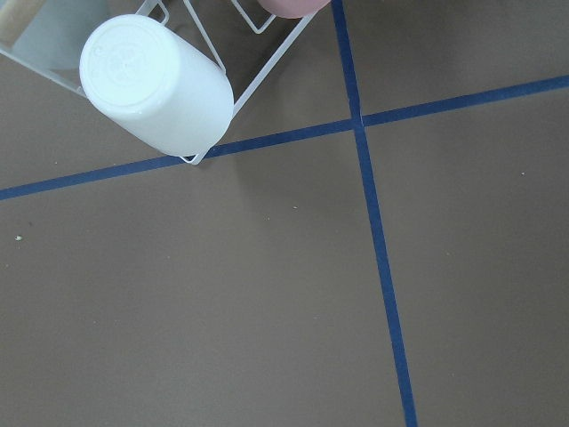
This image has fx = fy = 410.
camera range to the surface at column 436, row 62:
35.3 cm
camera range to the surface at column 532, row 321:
34.2 cm
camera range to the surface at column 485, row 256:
34.7 cm
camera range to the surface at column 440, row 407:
35.1 cm
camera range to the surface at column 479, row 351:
34.7 cm
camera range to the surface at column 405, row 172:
35.6 cm
